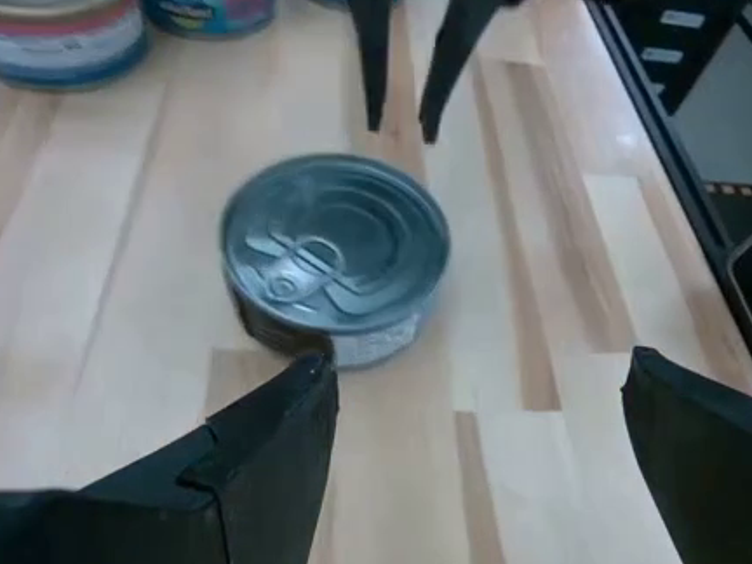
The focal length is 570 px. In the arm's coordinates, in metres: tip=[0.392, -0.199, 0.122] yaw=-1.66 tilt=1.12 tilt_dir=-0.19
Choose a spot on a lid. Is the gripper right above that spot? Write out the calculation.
Lid: at (335, 234)
Going straight down, the gripper lands at: (393, 551)
Error right in the image: about -0.034 m
Error up in the image: about 0.093 m
Image right, in the arm's axes = (cos(yaw), sin(yaw)) = (cos(-1.66), sin(-1.66)) = (-0.089, -0.996)
Image up, in the arm's axes = (-sin(yaw), cos(yaw)) = (0.996, -0.089)
Move = error right * image right + error up * image up = -0.034 * (-0.089, -0.996) + 0.093 * (0.996, -0.089) = (0.096, 0.026) m
Target = tip + move = (0.392, -0.199) + (0.096, 0.026) = (0.488, -0.173) m
Distance to move = sqrt(0.096^2 + 0.026^2) = 0.099 m
Lined up (within 0.02 m)? 0.099 >= 0.02, so no
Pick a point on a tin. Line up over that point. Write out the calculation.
Tin: at (47, 16)
Going straight down, the gripper lands at: (393, 551)
Error right in the image: about -0.175 m
Error up in the image: about 0.193 m
Image right, in the arm's axes = (cos(yaw), sin(yaw)) = (cos(-1.66), sin(-1.66)) = (-0.089, -0.996)
Image up, in the arm's axes = (-sin(yaw), cos(yaw)) = (0.996, -0.089)
Move = error right * image right + error up * image up = -0.175 * (-0.089, -0.996) + 0.193 * (0.996, -0.089) = (0.208, 0.157) m
Target = tip + move = (0.392, -0.199) + (0.208, 0.157) = (0.600, -0.042) m
Distance to move = sqrt(0.208^2 + 0.157^2) = 0.261 m
Lined up before moving (within 0.02 m)? 0.261 >= 0.02, so no
